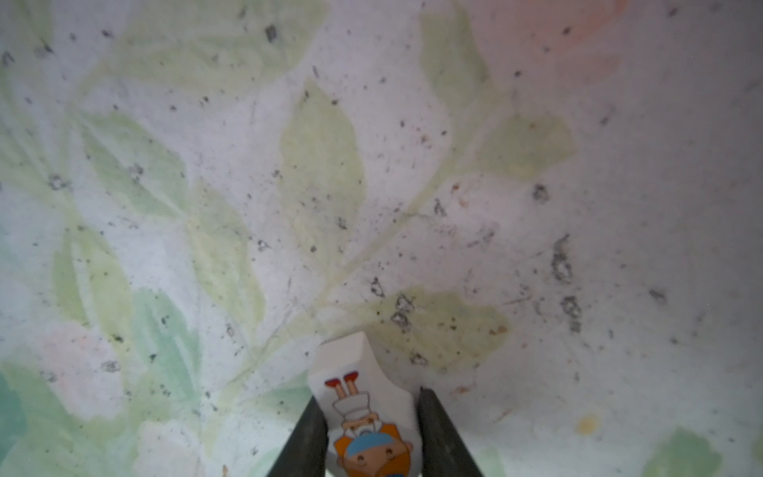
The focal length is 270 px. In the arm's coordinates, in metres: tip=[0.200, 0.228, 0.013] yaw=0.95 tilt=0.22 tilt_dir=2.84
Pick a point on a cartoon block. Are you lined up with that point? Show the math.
Cartoon block: pixel (358, 360)
Going straight down, the gripper lands at: (371, 405)
Offset right in the image ≈ -0.004 m
Offset up in the image ≈ 0.024 m
Image right, in the arm's axes = (cos(yaw), sin(yaw)) = (cos(0.95), sin(0.95)) = (0.582, 0.813)
Image up, in the arm's axes = (-sin(yaw), cos(yaw)) = (-0.813, 0.582)
Move = offset right × image right + offset up × image up = -0.004 × (0.582, 0.813) + 0.024 × (-0.813, 0.582) = (-0.022, 0.011) m
Target = tip + move = (0.200, 0.228) + (-0.022, 0.011) = (0.178, 0.239) m
Distance to move = √((-0.022)² + 0.011²) = 0.025 m
Lined up (within 0.02 m)? 0.025 ≥ 0.02, so no
